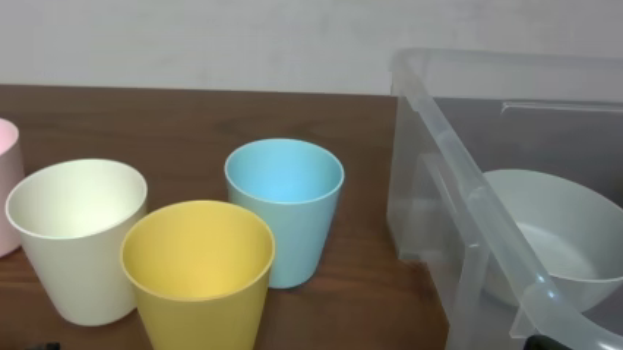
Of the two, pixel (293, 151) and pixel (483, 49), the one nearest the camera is pixel (293, 151).
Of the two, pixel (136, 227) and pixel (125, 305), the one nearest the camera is pixel (136, 227).
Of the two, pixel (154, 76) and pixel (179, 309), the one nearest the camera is pixel (179, 309).
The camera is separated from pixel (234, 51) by 58cm.
